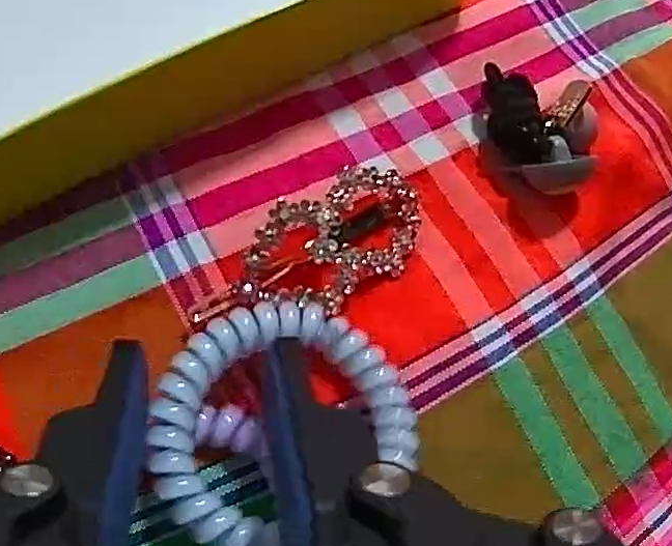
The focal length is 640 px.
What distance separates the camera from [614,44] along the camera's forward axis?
0.626ft

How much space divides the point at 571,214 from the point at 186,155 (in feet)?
0.34

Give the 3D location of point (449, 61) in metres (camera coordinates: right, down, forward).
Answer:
(0.035, -0.060, 0.178)

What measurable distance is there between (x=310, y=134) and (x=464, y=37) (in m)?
0.06

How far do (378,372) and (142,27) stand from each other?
0.383 feet

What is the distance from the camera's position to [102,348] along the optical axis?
13.2 cm

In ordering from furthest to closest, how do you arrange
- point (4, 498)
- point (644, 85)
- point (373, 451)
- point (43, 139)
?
point (644, 85) → point (43, 139) → point (373, 451) → point (4, 498)

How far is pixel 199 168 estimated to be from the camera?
15.2 cm

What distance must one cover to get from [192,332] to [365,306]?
0.04 m

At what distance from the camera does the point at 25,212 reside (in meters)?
0.14

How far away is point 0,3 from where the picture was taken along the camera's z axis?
165 mm

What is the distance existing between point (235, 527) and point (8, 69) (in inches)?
5.35

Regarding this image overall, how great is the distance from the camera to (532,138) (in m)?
0.16

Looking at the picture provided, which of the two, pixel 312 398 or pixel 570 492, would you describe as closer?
pixel 312 398

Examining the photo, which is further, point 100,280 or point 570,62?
point 570,62

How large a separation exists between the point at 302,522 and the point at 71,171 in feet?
0.32

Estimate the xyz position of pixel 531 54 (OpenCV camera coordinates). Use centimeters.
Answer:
(6.3, -6.5, 18.4)

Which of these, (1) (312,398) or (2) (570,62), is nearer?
(1) (312,398)

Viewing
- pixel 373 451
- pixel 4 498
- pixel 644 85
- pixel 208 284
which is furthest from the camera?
pixel 644 85

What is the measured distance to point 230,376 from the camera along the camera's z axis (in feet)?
0.44

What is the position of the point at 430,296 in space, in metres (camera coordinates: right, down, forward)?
(0.022, 0.006, 0.148)

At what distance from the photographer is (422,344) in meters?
0.14

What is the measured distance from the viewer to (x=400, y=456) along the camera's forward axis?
126mm
